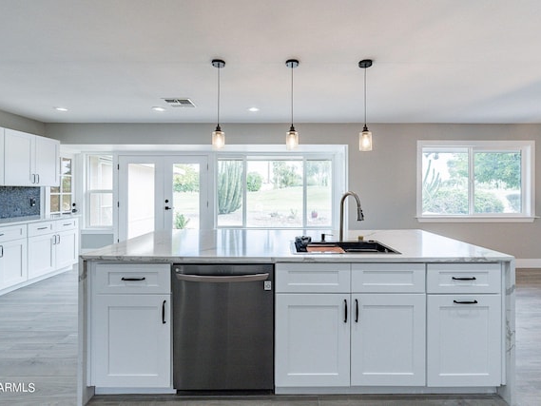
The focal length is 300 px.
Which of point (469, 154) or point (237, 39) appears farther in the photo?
point (469, 154)

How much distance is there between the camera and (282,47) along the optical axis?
240 centimetres

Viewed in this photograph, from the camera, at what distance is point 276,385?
72.4 inches

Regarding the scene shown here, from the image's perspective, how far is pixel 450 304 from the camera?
1797 millimetres

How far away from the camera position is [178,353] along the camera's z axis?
6.00ft

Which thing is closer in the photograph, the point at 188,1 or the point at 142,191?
the point at 188,1

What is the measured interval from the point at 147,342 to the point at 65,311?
206 cm

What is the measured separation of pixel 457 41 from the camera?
2316 mm

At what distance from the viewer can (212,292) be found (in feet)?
5.98

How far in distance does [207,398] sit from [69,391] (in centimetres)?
92

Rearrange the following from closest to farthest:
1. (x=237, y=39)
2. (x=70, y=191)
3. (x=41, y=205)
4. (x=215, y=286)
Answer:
(x=215, y=286), (x=237, y=39), (x=41, y=205), (x=70, y=191)

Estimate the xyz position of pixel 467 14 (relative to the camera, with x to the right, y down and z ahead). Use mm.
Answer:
(1291, -1235, 1979)

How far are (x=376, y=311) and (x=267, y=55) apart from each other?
7.01ft

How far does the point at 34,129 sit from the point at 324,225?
5204 millimetres

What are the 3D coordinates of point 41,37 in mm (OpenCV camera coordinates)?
(-1727, -1247, 2278)

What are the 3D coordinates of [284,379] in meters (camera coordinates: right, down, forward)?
(0.09, 1.07, 1.83)

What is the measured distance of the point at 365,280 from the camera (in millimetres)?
1800

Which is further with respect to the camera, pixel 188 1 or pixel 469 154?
pixel 469 154

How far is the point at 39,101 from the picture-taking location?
3.83m

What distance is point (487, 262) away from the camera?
1.79 meters

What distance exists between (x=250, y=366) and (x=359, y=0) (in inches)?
91.1

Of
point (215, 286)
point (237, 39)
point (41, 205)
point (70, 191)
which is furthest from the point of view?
point (70, 191)

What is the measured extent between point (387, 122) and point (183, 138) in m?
3.32
